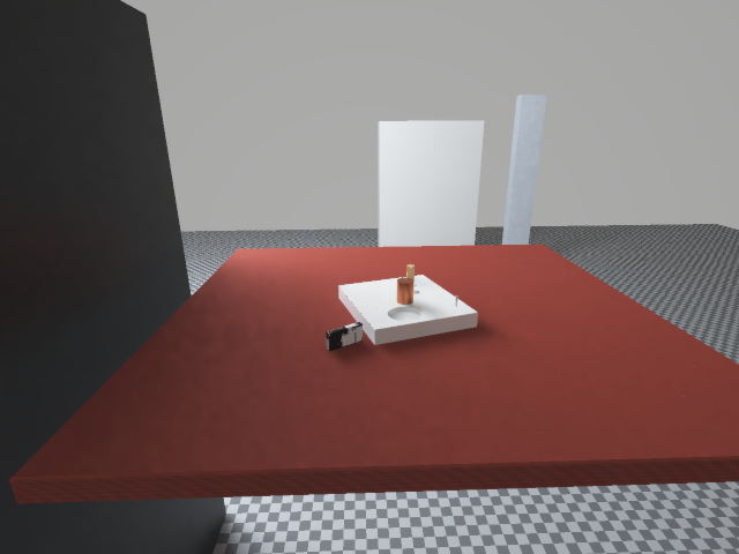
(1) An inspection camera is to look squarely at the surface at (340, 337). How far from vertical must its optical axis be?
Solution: 89°
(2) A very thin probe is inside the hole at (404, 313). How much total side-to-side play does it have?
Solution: 51 mm
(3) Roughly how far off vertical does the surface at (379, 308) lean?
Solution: 90°
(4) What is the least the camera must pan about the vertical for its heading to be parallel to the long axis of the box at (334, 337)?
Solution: 56°
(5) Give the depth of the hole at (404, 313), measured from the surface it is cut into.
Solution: 8 mm
